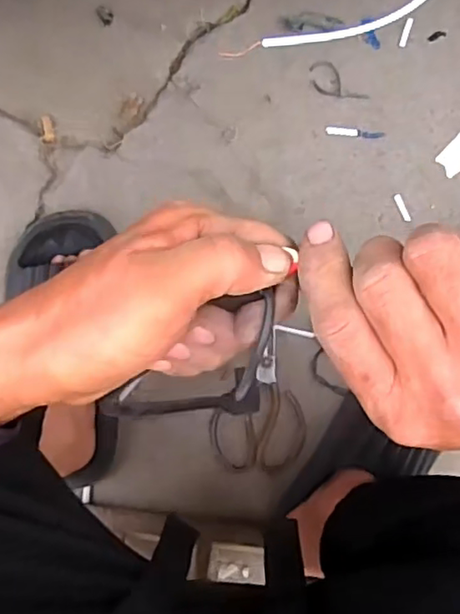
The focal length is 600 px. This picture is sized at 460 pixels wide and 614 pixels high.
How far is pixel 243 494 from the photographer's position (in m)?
0.715

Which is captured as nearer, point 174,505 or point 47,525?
point 47,525

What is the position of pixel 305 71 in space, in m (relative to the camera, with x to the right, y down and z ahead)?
(0.090, -0.284, 0.693)

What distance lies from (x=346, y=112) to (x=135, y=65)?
10.22 inches

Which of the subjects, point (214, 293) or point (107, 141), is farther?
point (107, 141)

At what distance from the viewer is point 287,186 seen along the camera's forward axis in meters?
0.706

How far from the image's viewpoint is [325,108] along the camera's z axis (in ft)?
2.296

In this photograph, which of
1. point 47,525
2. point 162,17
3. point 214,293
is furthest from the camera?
point 162,17

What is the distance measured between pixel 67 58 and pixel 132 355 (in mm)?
592

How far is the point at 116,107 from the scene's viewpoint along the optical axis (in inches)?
27.76

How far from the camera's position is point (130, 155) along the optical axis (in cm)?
69.2

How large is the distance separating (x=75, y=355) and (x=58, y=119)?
1.822 feet

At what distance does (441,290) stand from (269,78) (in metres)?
0.564

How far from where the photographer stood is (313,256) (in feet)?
0.742

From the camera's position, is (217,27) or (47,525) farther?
(217,27)

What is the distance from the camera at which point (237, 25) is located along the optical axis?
69.2 cm

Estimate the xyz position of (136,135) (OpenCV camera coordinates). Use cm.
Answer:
(-10.9, -20.1, 69.4)

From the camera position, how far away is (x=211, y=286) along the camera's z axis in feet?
0.700

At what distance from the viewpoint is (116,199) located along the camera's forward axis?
692 millimetres

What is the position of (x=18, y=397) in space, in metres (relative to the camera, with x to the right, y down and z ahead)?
(-0.078, 0.033, 0.233)

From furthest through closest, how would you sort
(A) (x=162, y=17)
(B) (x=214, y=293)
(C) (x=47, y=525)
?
(A) (x=162, y=17), (C) (x=47, y=525), (B) (x=214, y=293)

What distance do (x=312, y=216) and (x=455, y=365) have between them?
51.9cm

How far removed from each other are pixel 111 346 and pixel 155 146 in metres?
0.527
